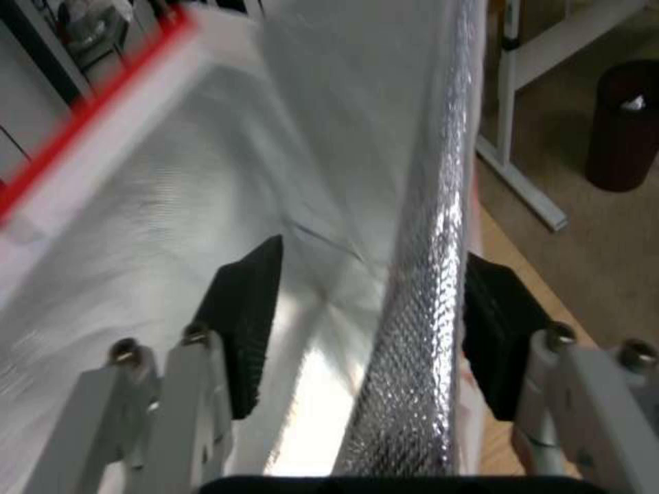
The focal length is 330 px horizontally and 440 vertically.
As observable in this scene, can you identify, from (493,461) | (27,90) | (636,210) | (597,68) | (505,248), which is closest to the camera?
(493,461)

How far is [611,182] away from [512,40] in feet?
1.797

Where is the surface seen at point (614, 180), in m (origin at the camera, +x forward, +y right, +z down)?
(1.143, 0.993, -0.179)

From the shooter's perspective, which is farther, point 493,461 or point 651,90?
point 651,90

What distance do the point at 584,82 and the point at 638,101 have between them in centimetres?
49.8

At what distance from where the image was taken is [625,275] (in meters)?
1.004

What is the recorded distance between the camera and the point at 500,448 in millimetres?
291

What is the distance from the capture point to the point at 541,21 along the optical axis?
5.221 feet

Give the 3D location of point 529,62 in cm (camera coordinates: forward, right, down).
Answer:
(111.6, 68.0, -47.5)

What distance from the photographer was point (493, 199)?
4.355 feet

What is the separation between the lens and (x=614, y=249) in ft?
3.462

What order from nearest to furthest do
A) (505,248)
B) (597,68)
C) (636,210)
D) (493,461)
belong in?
(493,461), (505,248), (636,210), (597,68)

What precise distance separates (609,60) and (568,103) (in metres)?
0.267

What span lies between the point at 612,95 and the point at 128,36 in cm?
195.4

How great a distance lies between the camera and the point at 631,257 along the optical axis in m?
1.022

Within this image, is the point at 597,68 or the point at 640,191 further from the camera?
the point at 597,68

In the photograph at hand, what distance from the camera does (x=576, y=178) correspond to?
4.062ft

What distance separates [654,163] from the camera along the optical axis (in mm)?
1162

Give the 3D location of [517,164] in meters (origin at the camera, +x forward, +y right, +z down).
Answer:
(1.370, 0.783, -0.264)

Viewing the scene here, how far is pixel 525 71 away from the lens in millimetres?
1128

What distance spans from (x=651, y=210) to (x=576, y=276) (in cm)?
31.2

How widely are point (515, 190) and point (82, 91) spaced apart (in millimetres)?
1555
